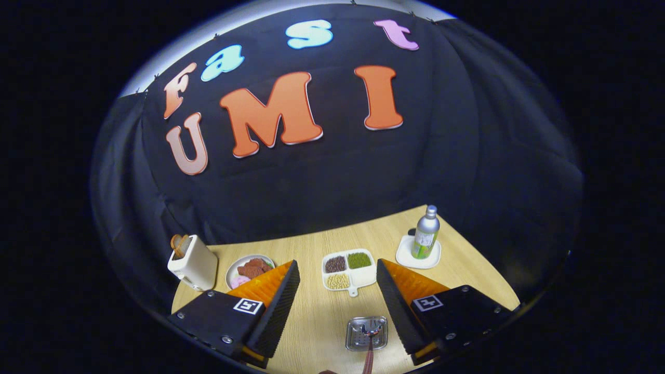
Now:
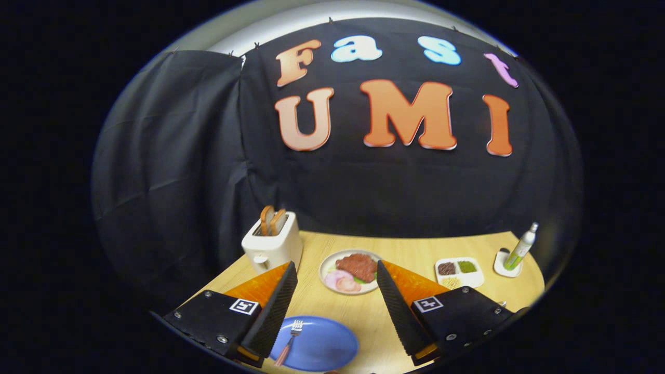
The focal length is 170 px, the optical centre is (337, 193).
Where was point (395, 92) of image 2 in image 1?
[250, 98]
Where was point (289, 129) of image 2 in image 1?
[180, 158]
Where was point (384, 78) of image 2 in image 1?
[241, 87]
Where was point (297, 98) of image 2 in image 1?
[178, 128]
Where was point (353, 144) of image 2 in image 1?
[230, 158]
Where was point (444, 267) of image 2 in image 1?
[332, 263]
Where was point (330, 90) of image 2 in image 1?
[198, 114]
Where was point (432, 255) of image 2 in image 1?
[323, 250]
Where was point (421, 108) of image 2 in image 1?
[276, 106]
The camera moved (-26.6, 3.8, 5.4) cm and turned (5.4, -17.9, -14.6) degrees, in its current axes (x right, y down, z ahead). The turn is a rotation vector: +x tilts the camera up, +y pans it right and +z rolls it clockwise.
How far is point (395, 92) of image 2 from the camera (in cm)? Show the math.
Same point in image 1: (250, 98)
Lens distortion: too large to triangulate
Depth by eye ≈ 50.3 cm
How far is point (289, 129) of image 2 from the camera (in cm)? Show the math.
Same point in image 1: (180, 158)
Lens distortion: too large to triangulate
Depth by eye ≈ 70.8 cm
